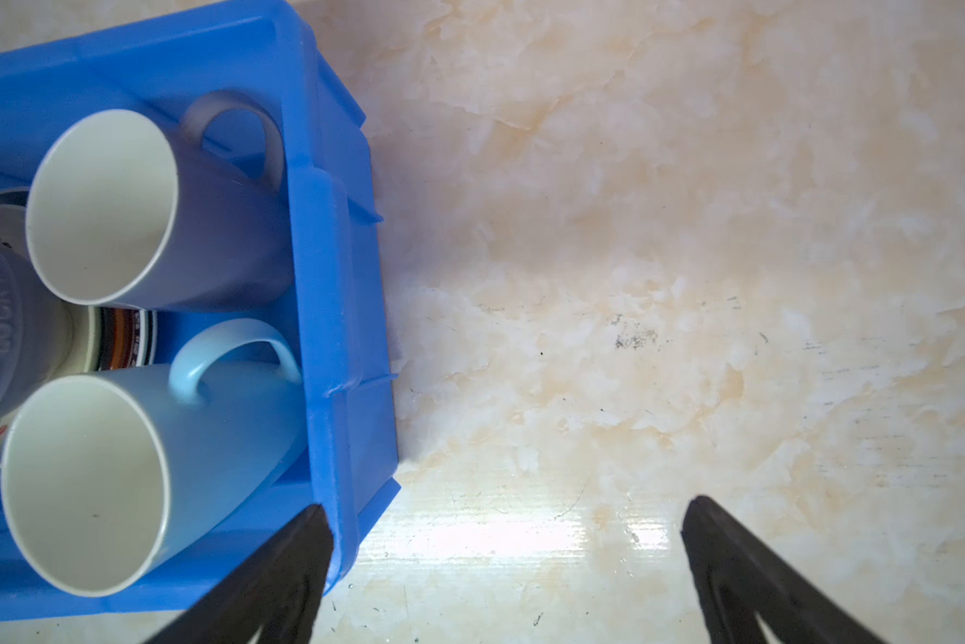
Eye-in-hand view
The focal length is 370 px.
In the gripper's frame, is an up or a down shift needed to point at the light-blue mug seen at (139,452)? down
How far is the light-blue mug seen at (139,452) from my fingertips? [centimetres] 20.4
